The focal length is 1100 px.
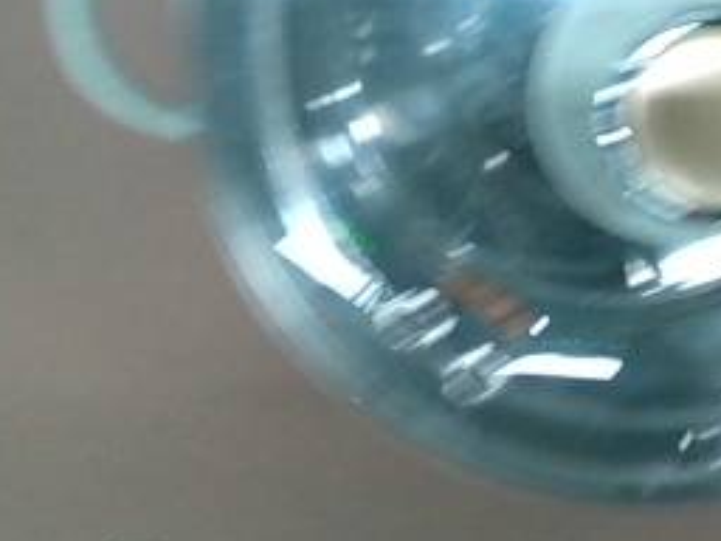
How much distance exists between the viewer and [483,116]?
31.2 cm

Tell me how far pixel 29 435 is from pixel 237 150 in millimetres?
223

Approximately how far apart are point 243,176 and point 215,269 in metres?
0.150

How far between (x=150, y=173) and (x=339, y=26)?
15.3 cm

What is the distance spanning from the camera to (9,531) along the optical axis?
0.479 meters

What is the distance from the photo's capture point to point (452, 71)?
308 millimetres

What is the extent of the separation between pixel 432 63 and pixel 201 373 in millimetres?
190

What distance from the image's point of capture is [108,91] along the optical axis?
0.295m

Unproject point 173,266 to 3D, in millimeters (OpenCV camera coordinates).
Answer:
(-69, -3, 436)

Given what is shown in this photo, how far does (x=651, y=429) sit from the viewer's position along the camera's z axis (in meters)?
0.303

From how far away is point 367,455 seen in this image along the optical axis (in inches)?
17.86

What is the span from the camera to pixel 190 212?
428mm

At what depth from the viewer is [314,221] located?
0.298 metres

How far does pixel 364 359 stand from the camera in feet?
0.991

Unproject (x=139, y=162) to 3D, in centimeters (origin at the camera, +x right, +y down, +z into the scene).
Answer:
(-8.0, -4.1, 42.4)

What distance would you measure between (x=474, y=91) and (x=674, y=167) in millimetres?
109

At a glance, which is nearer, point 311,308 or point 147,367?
point 311,308

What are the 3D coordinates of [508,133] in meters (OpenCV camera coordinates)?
(0.043, -0.039, 0.312)

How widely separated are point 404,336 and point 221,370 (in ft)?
0.514
